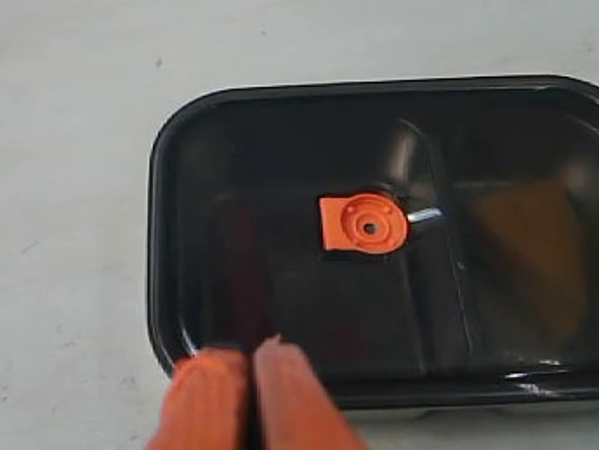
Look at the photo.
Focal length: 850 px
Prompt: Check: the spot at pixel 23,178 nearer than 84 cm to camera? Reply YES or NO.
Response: YES

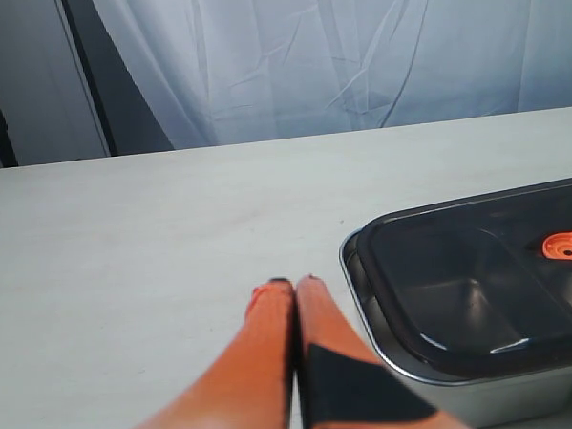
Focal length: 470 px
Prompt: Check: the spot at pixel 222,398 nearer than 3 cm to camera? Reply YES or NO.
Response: NO

